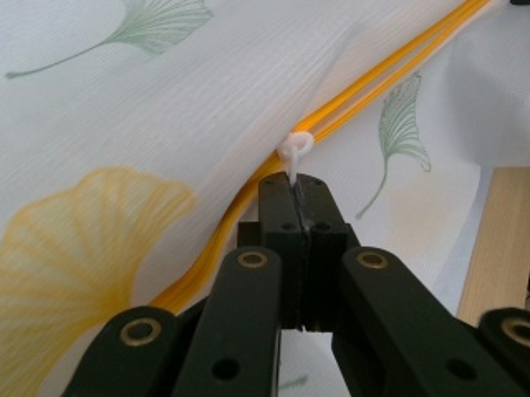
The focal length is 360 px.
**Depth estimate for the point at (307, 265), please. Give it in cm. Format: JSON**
{"answer_cm": 8.2}

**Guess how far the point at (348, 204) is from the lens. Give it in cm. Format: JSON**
{"answer_cm": 15.2}

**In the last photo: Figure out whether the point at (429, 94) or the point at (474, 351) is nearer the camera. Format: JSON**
{"answer": "point at (474, 351)"}

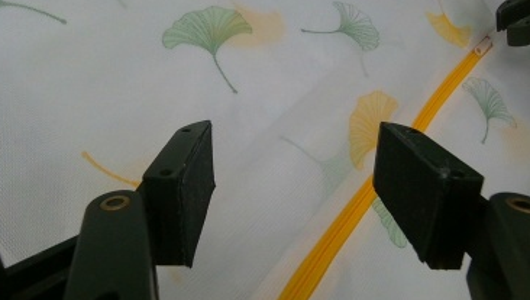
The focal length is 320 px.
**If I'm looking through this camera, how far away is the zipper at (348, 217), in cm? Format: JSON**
{"answer_cm": 17.7}

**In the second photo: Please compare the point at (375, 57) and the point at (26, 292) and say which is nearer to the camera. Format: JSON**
{"answer": "point at (26, 292)"}

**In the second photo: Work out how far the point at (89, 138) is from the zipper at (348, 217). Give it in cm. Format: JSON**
{"answer_cm": 14.1}

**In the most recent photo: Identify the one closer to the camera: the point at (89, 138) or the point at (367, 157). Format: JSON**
{"answer": "point at (89, 138)"}

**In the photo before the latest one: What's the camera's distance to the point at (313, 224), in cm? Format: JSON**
{"answer_cm": 8.4}

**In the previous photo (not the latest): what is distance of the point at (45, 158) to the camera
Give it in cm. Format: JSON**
{"answer_cm": 8.6}

